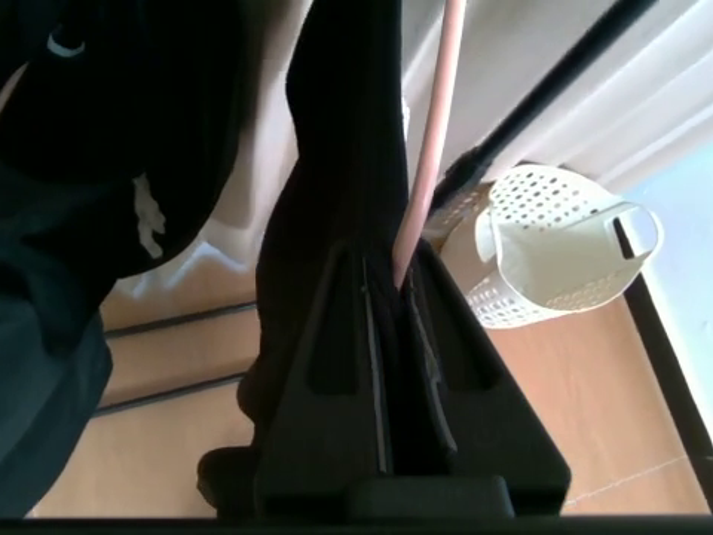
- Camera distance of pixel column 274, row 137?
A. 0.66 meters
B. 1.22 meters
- A. 0.66 meters
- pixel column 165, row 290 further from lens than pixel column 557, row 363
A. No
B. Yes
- A. No
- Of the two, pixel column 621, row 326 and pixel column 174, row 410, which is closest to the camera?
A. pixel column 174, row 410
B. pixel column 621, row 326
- A. pixel column 174, row 410
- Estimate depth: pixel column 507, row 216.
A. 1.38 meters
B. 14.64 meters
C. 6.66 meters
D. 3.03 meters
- A. 1.38 meters
